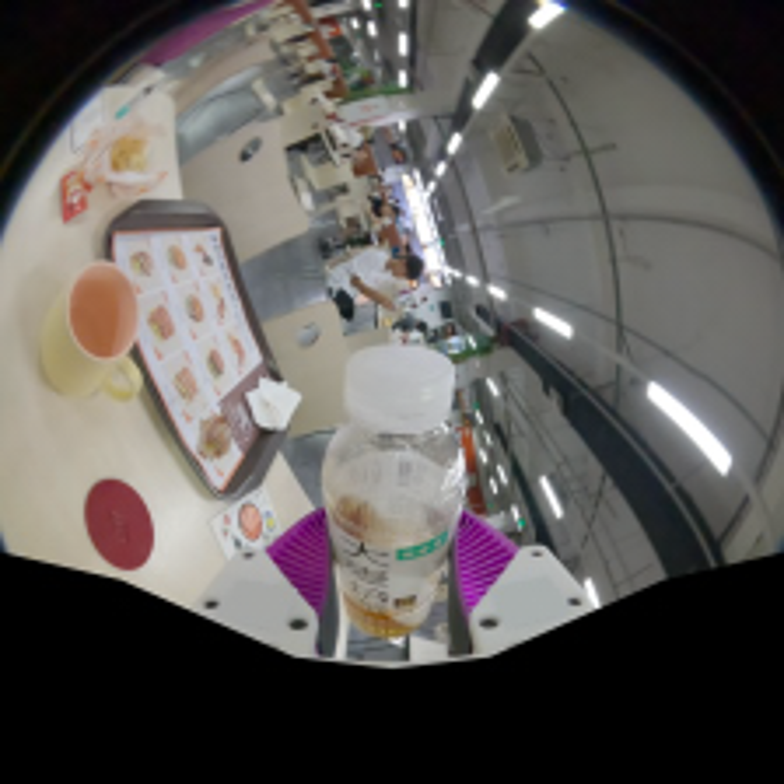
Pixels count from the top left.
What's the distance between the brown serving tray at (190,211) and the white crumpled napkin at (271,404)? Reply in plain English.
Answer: The segment joining the brown serving tray at (190,211) and the white crumpled napkin at (271,404) has a length of 0.356 meters.
